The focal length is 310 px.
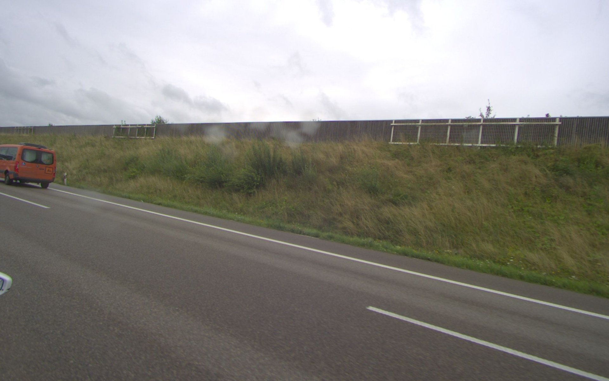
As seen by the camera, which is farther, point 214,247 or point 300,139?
point 300,139

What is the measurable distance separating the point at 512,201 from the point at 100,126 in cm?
5568

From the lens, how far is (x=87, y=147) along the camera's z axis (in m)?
43.9

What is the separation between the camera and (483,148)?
67.6 feet

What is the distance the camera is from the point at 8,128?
72381 mm

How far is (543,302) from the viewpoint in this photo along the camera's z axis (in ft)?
22.5

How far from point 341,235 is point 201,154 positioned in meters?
16.7

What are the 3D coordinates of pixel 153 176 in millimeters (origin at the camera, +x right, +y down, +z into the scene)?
(-13883, -1993, 28607)

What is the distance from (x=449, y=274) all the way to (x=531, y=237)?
7450mm

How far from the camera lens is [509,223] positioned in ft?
47.5

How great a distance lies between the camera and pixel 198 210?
61.4ft

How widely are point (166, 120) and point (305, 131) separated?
2530 centimetres

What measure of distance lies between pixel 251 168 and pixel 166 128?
79.5 feet

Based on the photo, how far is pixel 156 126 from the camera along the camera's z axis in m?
41.6

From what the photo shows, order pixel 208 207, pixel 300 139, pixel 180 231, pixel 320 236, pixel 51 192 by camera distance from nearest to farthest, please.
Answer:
pixel 180 231 < pixel 320 236 < pixel 51 192 < pixel 208 207 < pixel 300 139

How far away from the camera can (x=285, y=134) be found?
99.6ft

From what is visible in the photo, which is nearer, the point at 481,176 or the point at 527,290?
the point at 527,290

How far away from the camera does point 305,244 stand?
34.6ft

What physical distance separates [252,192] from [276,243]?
39.5ft

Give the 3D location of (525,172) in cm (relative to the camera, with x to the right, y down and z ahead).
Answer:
(1212, -140, 1726)

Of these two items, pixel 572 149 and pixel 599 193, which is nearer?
pixel 599 193

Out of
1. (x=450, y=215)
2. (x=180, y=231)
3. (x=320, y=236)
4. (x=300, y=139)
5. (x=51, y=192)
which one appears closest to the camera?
(x=180, y=231)

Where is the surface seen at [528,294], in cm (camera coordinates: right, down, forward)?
(531, 218, 747)
